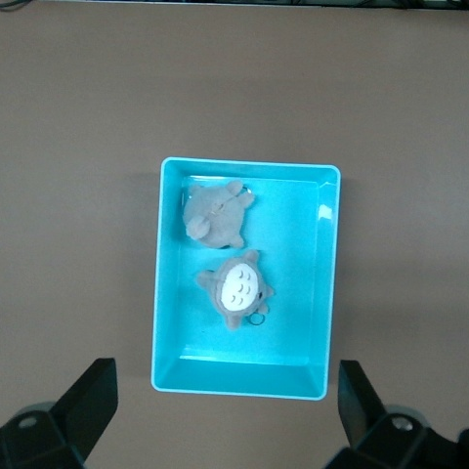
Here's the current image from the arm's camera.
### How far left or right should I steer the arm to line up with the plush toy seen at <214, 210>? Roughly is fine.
It's 4 centimeters left.

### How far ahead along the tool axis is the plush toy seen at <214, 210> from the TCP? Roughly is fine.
Close to 39 centimeters.

